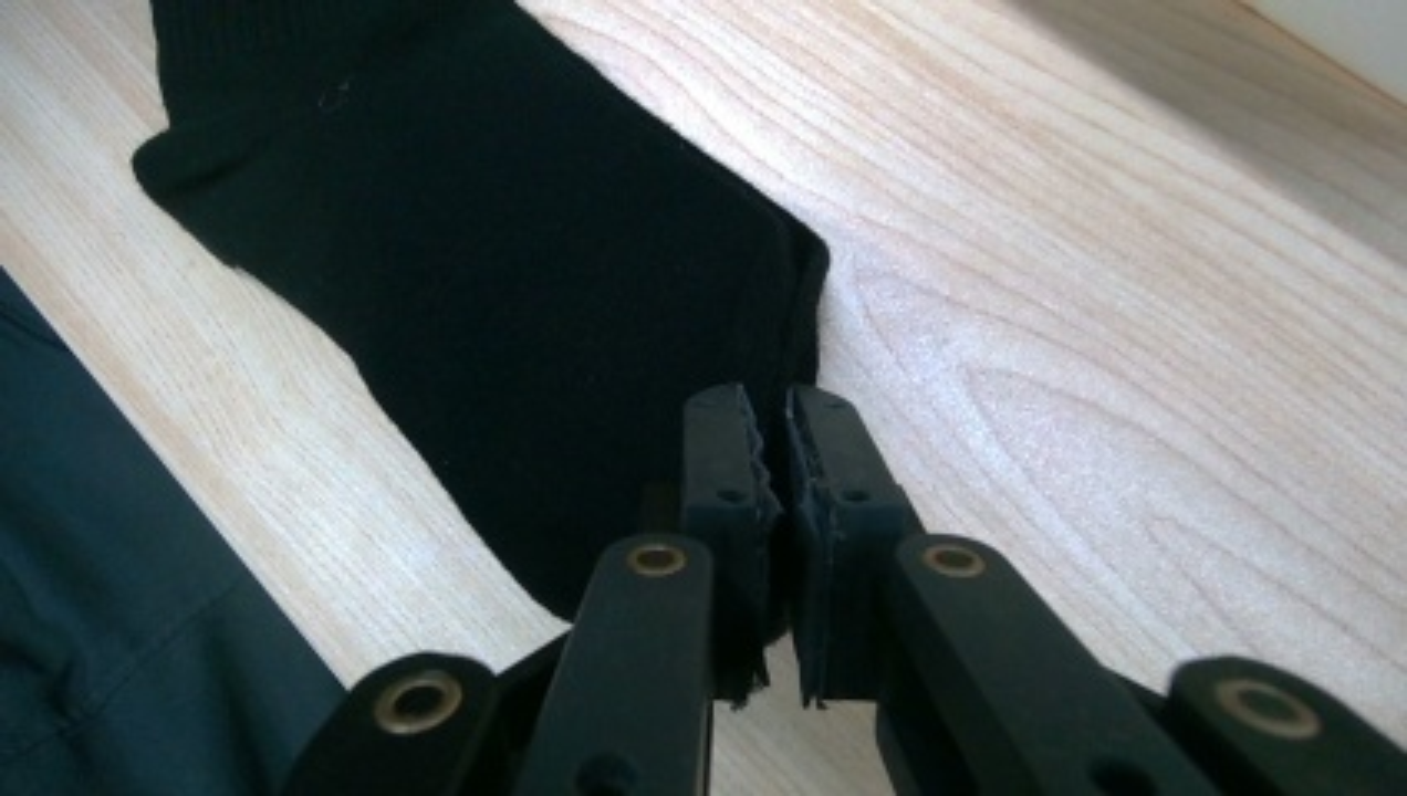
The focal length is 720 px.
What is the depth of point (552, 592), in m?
0.134
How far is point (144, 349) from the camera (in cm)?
17.1
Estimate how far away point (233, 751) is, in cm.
20.6
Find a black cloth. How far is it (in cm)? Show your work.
Position in the image: (549, 273)
Endpoints: (335, 339), (606, 80)
Apparent size = sqrt((606 - 335)^2 + (339 - 80)^2) = 375 px
True size: about 8.3 cm
Distance = focal length * true size / apparent size = 720 * 8.3 / 375 = 15.9 cm
